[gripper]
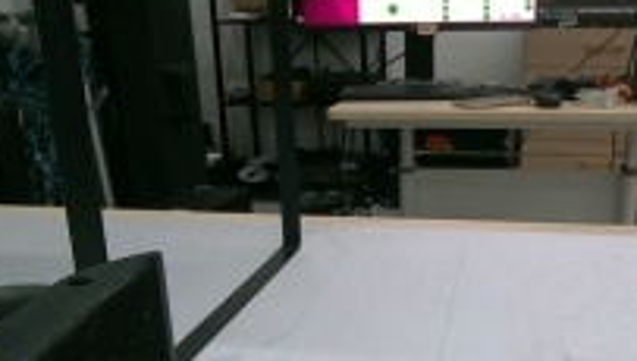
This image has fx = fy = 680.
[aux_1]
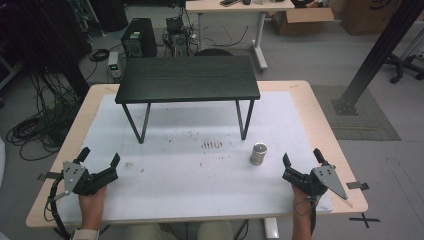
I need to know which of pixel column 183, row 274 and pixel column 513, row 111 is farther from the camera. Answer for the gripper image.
Pixel column 513, row 111.
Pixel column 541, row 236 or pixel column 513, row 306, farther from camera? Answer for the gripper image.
I think pixel column 541, row 236.
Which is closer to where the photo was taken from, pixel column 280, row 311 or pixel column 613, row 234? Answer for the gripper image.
Looks like pixel column 280, row 311.
